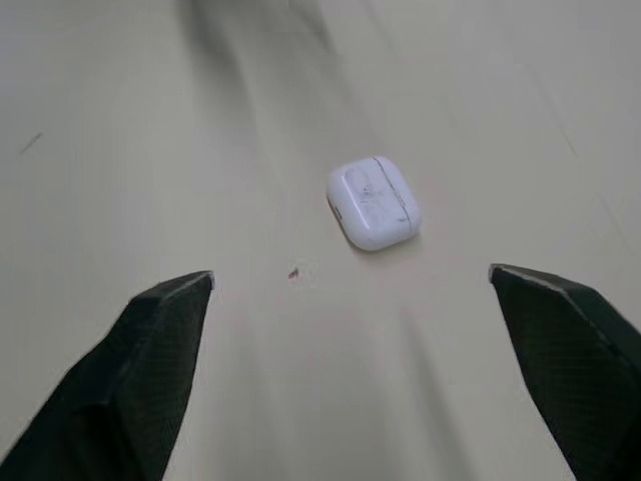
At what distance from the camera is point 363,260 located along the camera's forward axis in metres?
0.211

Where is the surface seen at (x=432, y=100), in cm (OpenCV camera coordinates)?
(7.7, -9.8, 27.1)

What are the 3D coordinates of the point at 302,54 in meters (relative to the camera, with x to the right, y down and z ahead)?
(-0.013, -0.129, 0.267)

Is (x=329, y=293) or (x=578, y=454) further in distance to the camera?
(x=329, y=293)

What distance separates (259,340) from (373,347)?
0.056 meters

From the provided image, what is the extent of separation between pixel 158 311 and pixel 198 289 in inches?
0.76

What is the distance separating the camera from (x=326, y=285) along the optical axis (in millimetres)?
202

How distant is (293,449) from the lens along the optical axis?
0.536 ft

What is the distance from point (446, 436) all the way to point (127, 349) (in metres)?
0.165

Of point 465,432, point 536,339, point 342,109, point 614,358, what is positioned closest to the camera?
point 614,358

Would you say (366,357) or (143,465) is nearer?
(143,465)

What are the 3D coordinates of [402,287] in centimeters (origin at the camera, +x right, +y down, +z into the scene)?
(4.3, 2.4, 20.9)

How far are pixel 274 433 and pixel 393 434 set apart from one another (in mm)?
55

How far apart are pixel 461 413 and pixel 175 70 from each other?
25.1 cm

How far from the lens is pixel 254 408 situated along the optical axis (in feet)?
0.540

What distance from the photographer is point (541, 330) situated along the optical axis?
0.257 ft

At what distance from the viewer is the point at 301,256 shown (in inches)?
8.07

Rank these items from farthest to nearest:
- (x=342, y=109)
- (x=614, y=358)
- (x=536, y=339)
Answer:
(x=342, y=109) → (x=536, y=339) → (x=614, y=358)

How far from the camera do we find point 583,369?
0.066m

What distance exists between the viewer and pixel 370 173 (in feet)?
0.699

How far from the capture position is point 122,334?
0.218 ft

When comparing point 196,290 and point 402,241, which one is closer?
point 196,290

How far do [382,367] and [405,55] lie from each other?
221 mm
